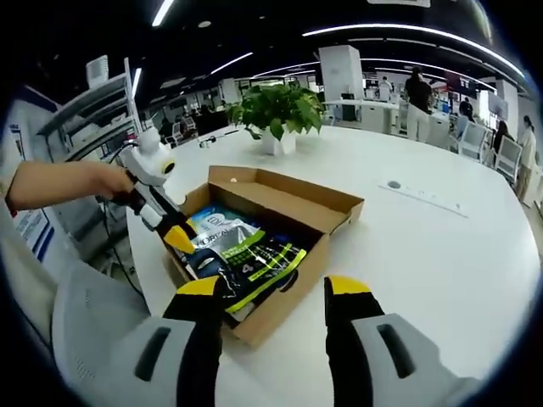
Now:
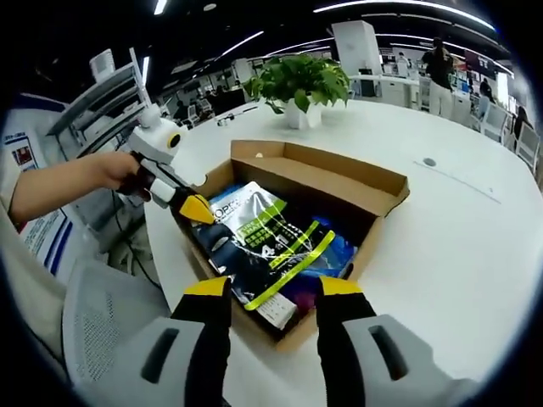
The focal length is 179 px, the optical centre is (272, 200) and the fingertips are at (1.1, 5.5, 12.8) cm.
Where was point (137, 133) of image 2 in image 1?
[134, 155]
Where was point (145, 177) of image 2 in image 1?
[137, 199]
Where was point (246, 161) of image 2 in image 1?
[221, 185]
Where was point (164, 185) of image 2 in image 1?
[152, 211]
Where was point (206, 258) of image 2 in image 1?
[184, 265]
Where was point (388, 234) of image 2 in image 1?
[338, 249]
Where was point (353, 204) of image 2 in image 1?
[304, 224]
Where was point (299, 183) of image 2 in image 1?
[263, 206]
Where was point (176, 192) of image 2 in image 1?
[162, 220]
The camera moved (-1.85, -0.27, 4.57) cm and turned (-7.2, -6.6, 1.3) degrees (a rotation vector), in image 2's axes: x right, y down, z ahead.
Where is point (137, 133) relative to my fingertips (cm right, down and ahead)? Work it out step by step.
Match in image 1: (134, 155)
Lens distortion: too large to triangulate
Depth by eye ≈ 18.9 cm
Right of the camera ≈ -19.4 cm
Down from the camera ≈ -9.6 cm
Offset = (right, down, depth) − fingertips = (-19.4, -9.6, 18.9) − (1.1, 5.5, 12.8) = (-20.5, -15.1, 6.1) cm
Would the fingertips close on that exact spot? no
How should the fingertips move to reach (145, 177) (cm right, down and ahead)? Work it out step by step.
Match in image 1: (137, 199)
Lens distortion: too large to triangulate
Depth by eye ≈ 19.6 cm
Right of the camera ≈ -17.1 cm
Down from the camera ≈ -3.1 cm
Offset = (right, down, depth) − fingertips = (-17.1, -3.1, 19.6) − (1.1, 5.5, 12.8) = (-18.2, -8.6, 6.8) cm
Would the fingertips close on that exact spot? no
